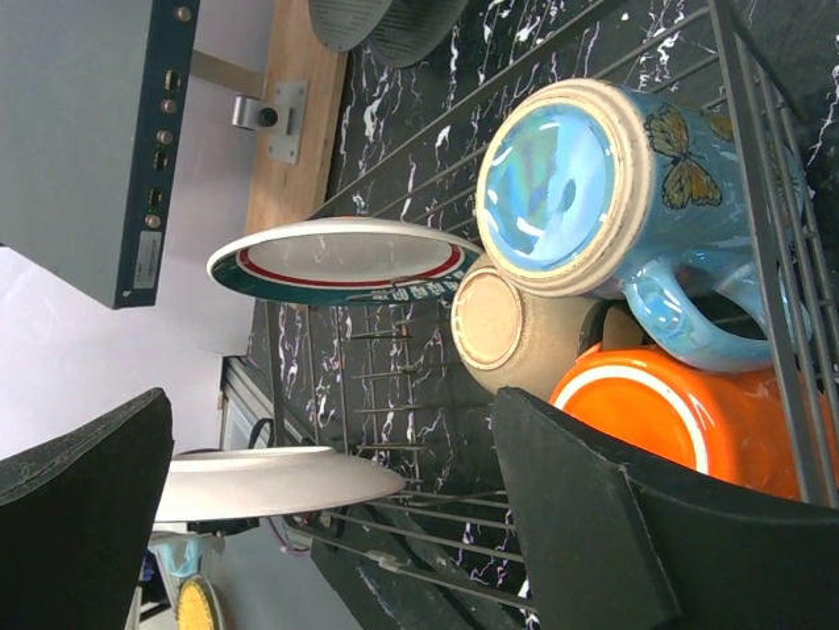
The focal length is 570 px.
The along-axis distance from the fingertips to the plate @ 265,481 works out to 45 mm.
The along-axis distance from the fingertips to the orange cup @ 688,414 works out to 20 mm.
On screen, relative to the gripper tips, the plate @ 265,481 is lower.
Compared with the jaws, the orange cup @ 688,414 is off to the right.
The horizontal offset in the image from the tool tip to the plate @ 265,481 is 31 mm to the left.
